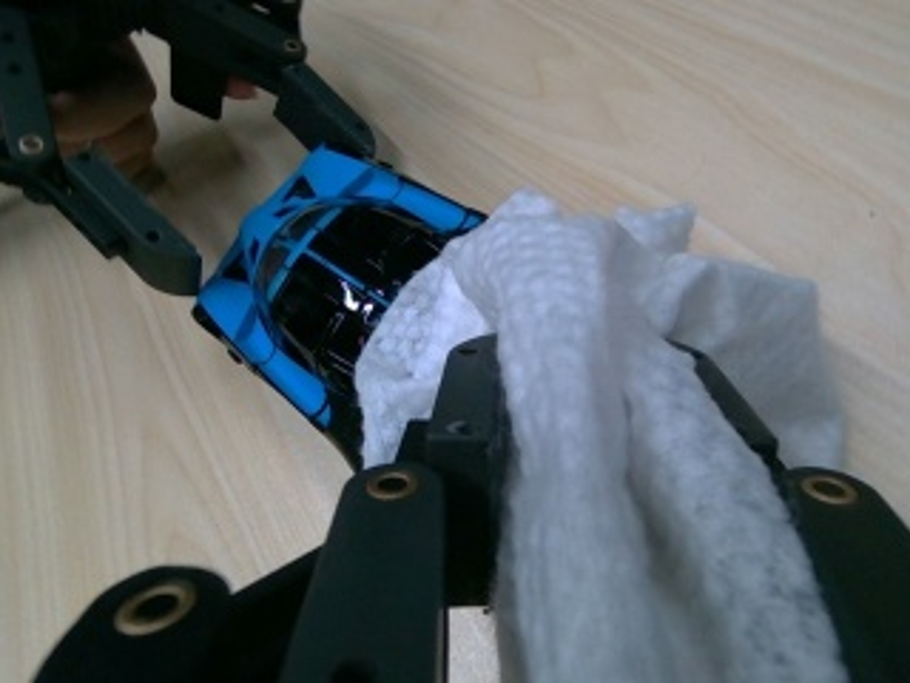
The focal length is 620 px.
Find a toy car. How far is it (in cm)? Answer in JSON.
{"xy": [351, 226], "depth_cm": 16.5}
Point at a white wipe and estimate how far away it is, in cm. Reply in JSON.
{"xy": [655, 590], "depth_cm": 6.5}
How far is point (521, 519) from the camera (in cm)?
7.2
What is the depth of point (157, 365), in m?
0.203
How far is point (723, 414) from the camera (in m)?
0.079
